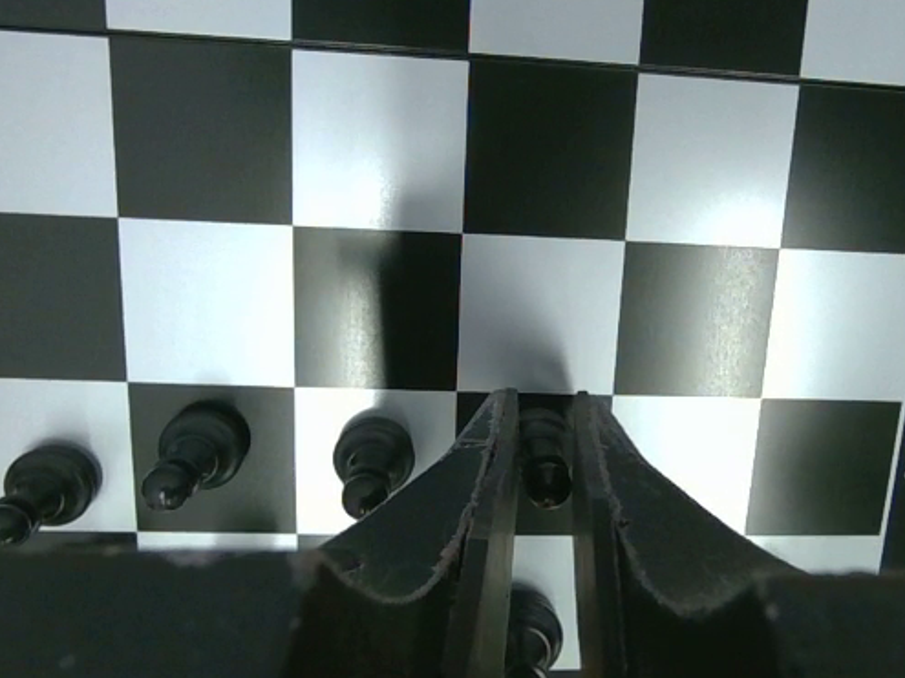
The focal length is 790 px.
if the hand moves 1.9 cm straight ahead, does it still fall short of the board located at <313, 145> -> yes
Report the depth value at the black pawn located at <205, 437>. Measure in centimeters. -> about 14.9 cm
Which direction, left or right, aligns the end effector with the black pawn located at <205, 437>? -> left
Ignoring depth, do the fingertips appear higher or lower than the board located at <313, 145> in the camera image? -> lower
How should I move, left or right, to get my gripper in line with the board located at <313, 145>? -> left
